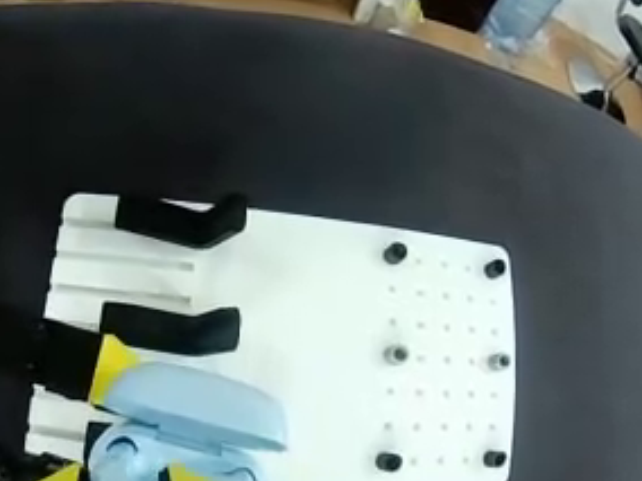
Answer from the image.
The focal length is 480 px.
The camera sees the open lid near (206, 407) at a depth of 4.2in.
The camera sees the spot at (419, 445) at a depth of 10.3in.
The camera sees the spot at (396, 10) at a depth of 55.8in.
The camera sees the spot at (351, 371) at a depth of 10.4in.
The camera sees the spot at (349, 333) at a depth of 10.7in.
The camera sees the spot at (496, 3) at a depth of 59.5in.
